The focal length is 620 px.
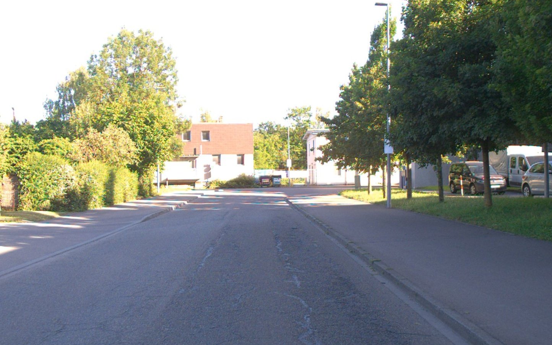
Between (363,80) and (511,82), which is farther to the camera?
(363,80)

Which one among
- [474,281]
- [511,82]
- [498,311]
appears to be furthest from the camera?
[511,82]

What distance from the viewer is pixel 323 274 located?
10354 millimetres

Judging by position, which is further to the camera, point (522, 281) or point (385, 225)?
point (385, 225)

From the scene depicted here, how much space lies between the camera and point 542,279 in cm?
851

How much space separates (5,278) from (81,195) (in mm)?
18792

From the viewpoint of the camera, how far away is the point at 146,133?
4419 cm

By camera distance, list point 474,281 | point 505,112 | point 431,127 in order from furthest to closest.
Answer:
point 431,127, point 505,112, point 474,281

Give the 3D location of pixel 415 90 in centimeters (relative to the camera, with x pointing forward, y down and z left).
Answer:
(1774, -224, -400)

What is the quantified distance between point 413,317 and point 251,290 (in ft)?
8.21

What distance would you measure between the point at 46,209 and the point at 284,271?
20.2 m

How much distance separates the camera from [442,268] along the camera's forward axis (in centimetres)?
993

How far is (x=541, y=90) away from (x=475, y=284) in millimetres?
7587

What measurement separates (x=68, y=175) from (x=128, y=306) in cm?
2193

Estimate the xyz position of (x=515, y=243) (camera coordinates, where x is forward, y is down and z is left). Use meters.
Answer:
(12.50, 1.37, -4.84)

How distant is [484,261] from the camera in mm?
10473

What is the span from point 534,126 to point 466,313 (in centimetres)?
931

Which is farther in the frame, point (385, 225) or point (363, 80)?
point (363, 80)

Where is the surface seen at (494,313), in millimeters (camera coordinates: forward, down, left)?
(6710, 1454, -2366)

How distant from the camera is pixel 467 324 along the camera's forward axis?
6.32 metres

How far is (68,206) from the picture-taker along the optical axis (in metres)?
28.4

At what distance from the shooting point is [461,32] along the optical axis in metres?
18.4

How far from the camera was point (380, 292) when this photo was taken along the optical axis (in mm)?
8486
